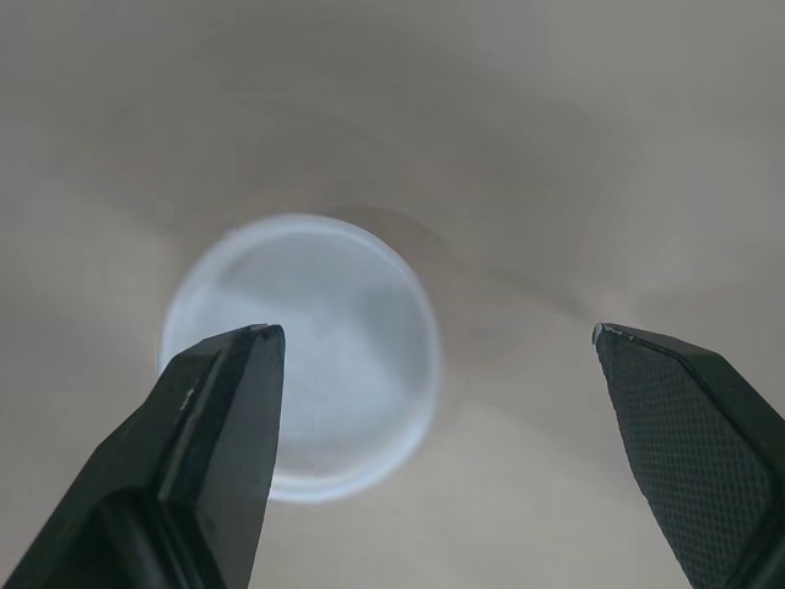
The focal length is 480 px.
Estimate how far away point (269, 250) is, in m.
0.112
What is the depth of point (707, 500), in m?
0.067
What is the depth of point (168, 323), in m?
0.116
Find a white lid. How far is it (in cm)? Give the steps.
Position in the image: (330, 357)
Endpoints: (217, 243), (406, 459)
Span in pixels = sqrt((406 - 217)**2 + (459 - 243)**2) = 287 px
Physical span ~ 6.7 cm
Distance from the camera = focal length * physical span / span in pixels = 480 * 6.7 / 287 = 11.2 cm
